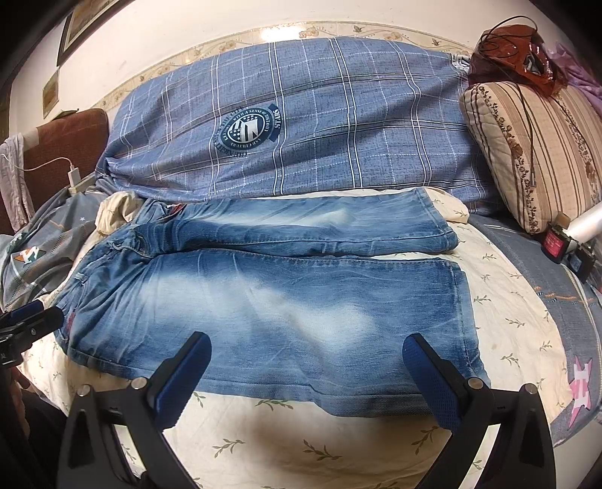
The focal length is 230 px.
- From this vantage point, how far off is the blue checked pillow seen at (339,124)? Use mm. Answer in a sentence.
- The camera is separated from the blue checked pillow seen at (339,124) by 404mm.
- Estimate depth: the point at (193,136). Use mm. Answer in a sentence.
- Along the camera's viewing axis, the point at (193,136) is 459mm out.
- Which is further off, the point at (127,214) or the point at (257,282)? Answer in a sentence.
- Of the point at (127,214) and the point at (257,282), the one farther from the camera is the point at (127,214).
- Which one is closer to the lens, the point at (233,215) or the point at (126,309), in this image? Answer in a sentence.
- Between the point at (233,215) and the point at (126,309), the lens is nearest to the point at (126,309).
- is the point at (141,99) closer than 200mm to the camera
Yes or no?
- no
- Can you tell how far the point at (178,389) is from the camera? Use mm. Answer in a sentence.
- The estimated depth of the point at (178,389) from the camera is 71mm.
